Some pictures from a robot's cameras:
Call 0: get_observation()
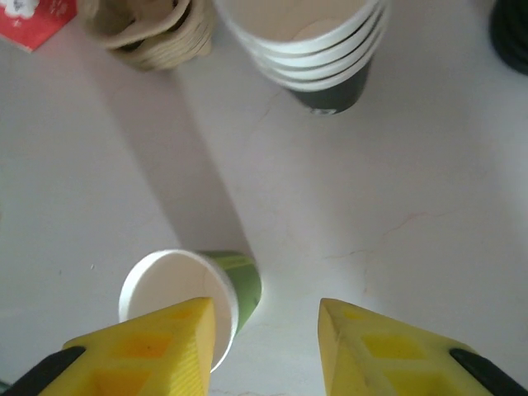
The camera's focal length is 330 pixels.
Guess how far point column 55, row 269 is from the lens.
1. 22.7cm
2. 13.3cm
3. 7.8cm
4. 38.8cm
4.
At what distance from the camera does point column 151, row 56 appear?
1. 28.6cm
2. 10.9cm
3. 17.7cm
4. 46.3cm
1.
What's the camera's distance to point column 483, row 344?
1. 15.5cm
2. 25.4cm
2.
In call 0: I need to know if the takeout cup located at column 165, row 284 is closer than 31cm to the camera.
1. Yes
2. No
1.
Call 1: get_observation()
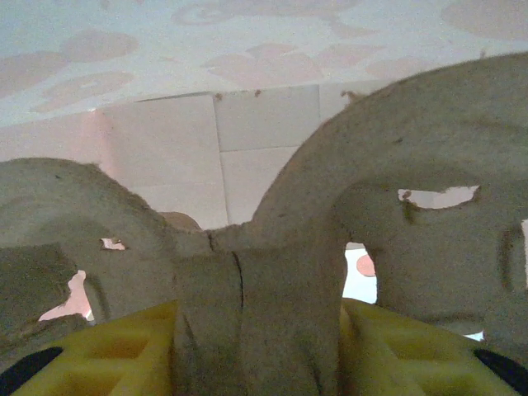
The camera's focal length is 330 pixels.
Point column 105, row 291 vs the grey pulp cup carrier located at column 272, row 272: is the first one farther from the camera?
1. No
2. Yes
2.
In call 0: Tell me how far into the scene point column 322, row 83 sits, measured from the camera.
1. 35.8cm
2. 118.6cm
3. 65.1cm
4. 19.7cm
4.
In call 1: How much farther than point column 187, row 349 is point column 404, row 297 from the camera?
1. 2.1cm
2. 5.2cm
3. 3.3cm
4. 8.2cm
1.
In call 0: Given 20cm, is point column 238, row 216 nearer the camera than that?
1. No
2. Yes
1.
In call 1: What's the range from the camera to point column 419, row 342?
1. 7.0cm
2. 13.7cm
1.
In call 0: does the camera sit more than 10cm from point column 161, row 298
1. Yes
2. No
1.
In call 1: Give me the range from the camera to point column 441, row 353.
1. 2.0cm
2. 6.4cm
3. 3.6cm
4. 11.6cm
2.
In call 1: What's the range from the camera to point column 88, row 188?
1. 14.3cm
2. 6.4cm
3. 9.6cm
2.
